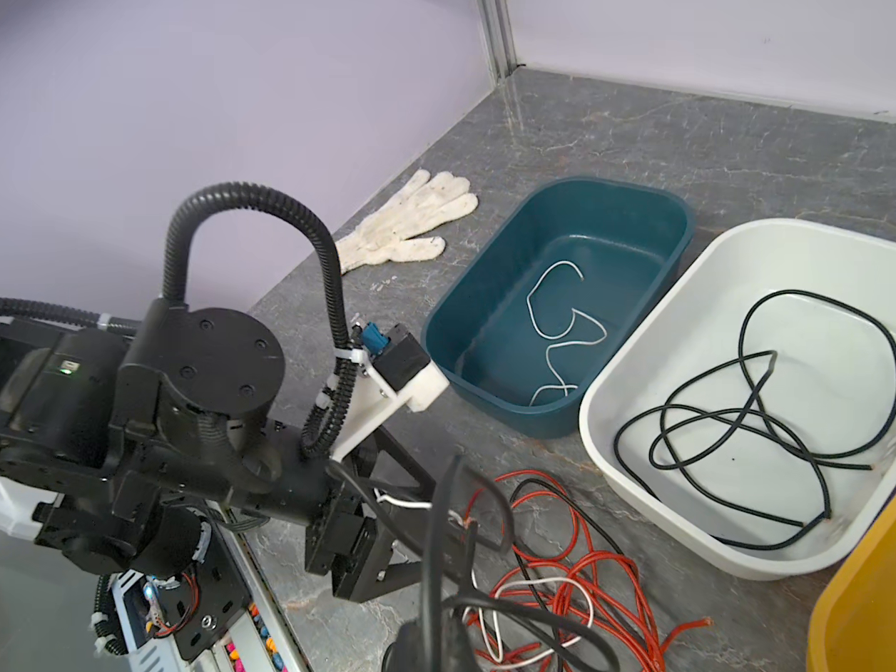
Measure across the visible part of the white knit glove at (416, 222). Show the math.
Actual size: about 17.2 cm
Endpoints: (369, 264), (466, 179)
Size in pixels = sqrt((466 - 369)^2 + (264 - 179)^2) = 129 px
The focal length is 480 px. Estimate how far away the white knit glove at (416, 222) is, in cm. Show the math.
Distance from the camera = focal length * actual size / size in pixels = 480 * 17.2 / 129 = 64.0 cm
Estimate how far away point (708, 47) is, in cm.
57.7
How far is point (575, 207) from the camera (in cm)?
49.6
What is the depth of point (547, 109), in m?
0.68
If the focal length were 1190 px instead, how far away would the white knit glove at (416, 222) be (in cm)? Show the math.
Distance from the camera = focal length * actual size / size in pixels = 1190 * 17.2 / 129 = 158.7 cm
